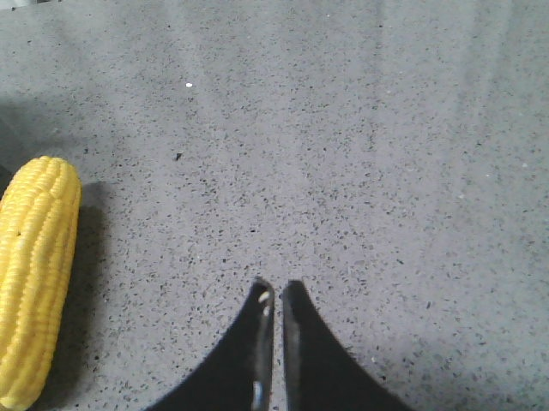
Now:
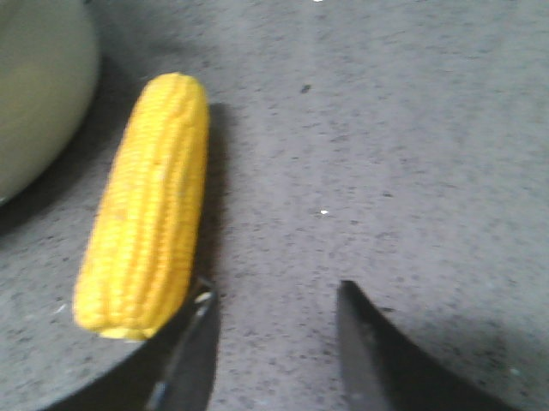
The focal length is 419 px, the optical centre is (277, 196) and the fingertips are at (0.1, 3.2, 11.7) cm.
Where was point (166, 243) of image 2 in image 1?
[23, 307]
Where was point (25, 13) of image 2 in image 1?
out of view
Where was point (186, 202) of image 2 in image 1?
[49, 267]
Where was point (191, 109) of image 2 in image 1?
[57, 184]
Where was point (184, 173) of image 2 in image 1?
[47, 240]
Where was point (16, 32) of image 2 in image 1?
out of view
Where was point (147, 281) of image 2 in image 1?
[2, 346]
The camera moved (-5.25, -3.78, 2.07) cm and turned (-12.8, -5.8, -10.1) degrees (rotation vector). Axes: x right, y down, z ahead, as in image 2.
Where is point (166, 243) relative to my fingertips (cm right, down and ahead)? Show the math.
Match in image 1: (23, 307)
Lens distortion: small
Without the rotation = (23, 307) rotated by (12.8, 5.8, 10.1) degrees = (76, 169)
Parallax in x = 76 - 166 = -90 px
Pixels from centre = 76 - 277 = -201 px
Depth = (focal length × move right - pixels from centre × move ahead) / parallax = (419 × (-5.25) - (-201) × 2.07) / (-90) = (-2199.75 - (-416.07)) / (-90) = -1783.68 / (-90) = 19.8 cm
Right of the camera = (x - centre x) × depth / focal length = (166 - 277) × 19.8 / 419 = -5.2 cm
Down from the camera = (y - centre y) × depth / focal length = (243 - 196) × 19.8 / 419 = 2.2 cm
Offset = (right, down, depth) - fingertips = (-5.2, 2.2, 19.8) - (0.1, 3.2, 11.7) = (-5.3, -1.0, 8.1) cm
Between the fingers? no
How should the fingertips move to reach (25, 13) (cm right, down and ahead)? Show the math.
Match in image 1: out of view, so can't triangulate
Depth by eye ≈ 22.1 cm
Right of the camera = (x - centre x) × depth / focal length = (25 - 277) × 22.1 / 419 = -13.3 cm
Down from the camera = (y - centre y) × depth / focal length = (13 - 196) × 22.1 / 419 = -9.7 cm
Offset = (right, down, depth) - fingertips = (-13.3, -9.7, 22.1) - (0.1, 3.2, 11.7) = (-13.4, -12.9, 10.4) cm
Between the fingers? no
